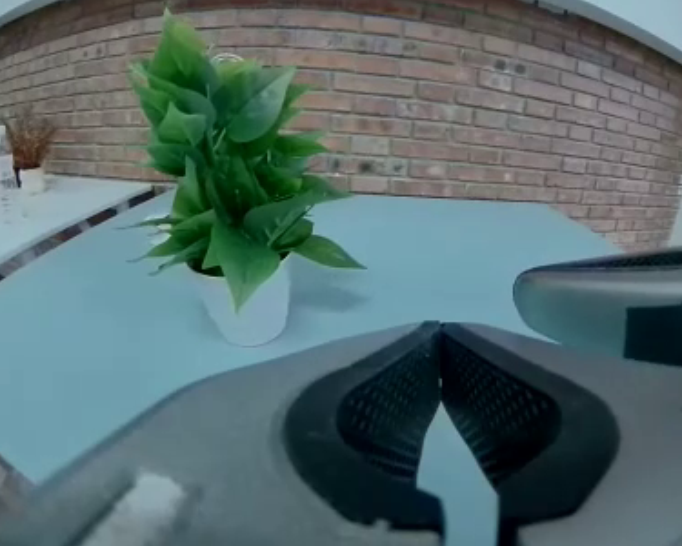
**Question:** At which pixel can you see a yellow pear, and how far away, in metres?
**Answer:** Not visible

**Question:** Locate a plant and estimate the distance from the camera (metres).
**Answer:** (226, 179), 0.234 m

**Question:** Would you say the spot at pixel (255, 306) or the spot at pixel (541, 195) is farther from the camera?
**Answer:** spot at pixel (541, 195)

